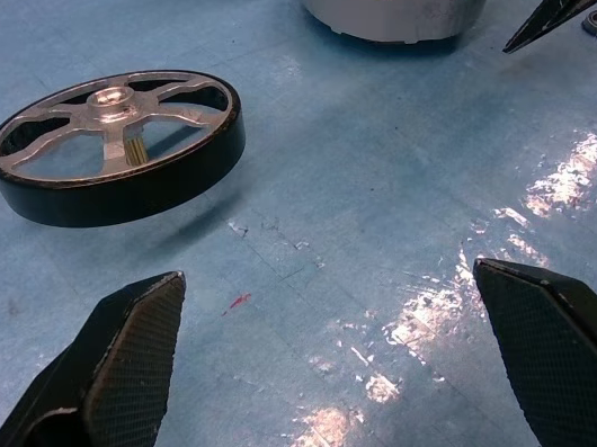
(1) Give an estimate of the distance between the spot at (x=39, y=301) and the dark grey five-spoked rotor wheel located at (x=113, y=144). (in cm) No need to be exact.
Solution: ~5 centimeters
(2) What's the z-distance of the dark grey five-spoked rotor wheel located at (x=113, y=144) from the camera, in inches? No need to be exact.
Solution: ~5 inches
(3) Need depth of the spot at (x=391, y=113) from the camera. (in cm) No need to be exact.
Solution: ~19 centimeters
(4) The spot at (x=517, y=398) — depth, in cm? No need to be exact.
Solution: ~9 centimeters
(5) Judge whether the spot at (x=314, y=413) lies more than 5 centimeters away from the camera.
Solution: Yes
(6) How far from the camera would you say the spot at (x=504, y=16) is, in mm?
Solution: ~231 millimeters
